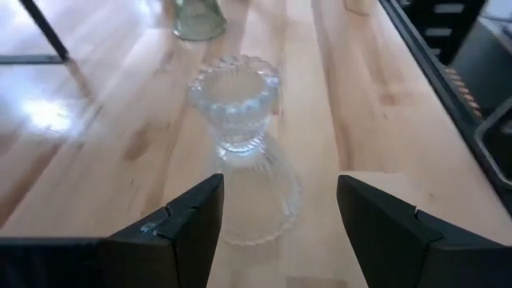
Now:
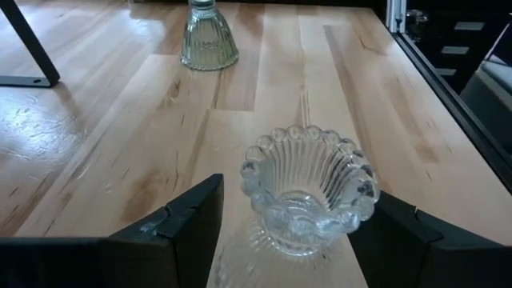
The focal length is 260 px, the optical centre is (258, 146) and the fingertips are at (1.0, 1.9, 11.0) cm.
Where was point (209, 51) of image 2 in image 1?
[197, 23]
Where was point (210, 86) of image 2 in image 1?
[199, 54]
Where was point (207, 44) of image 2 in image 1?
[195, 16]
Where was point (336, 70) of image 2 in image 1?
[316, 34]
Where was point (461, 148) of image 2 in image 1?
[422, 94]
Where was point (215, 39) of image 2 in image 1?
[203, 11]
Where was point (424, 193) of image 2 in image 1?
[379, 131]
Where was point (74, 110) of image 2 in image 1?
[82, 81]
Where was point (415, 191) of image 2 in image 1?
[371, 130]
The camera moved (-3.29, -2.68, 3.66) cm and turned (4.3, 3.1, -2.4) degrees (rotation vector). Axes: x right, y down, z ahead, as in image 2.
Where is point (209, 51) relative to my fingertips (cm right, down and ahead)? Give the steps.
In image 1: (197, 23)
Lens distortion: small
Without the rotation = (197, 23) rotated by (-4.3, -3.1, 2.4) degrees = (189, 42)
Disparity in x = 189 - 209 = -20 px
Pixels from centre = 189 - 258 = -69 px
Depth = (focal length * move right - pixels from centre * move ahead) / disparity = (260 * (-3.29) - (-69) * 3.66) / (-20) = (-855.4 - (-252.54)) / (-20) = -602.86 / (-20) = 30.1 cm
Right of the camera = (x - centre x) * depth / focal length = (209 - 258) * 30.1 / 260 = -5.7 cm
Down from the camera = (y - centre y) * depth / focal length = (51 - 146) * 30.1 / 260 = -11.0 cm
From the fingertips = (right, down, depth) - fingertips = (-5.7, -11.0, 30.1) - (1.0, 1.9, 11.0) = (-6.7, -12.9, 19.1) cm
Between the fingers? no
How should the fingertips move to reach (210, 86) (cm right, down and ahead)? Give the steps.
In image 1: (199, 54)
Lens distortion: small
Without the rotation = (199, 54) rotated by (-4.3, -3.1, 2.4) degrees = (189, 72)
Disparity in x = 189 - 210 = -21 px
Pixels from centre = 189 - 258 = -69 px
Depth = (focal length * move right - pixels from centre * move ahead) / disparity = (260 * (-3.29) - (-69) * 3.66) / (-21) = (-855.4 - (-252.54)) / (-21) = -602.86 / (-21) = 28.7 cm
Right of the camera = (x - centre x) * depth / focal length = (210 - 258) * 28.7 / 260 = -5.3 cm
Down from the camera = (y - centre y) * depth / focal length = (86 - 146) * 28.7 / 260 = -6.6 cm
From the fingertips = (right, down, depth) - fingertips = (-5.3, -6.6, 28.7) - (1.0, 1.9, 11.0) = (-6.3, -8.5, 17.7) cm
Between the fingers? no
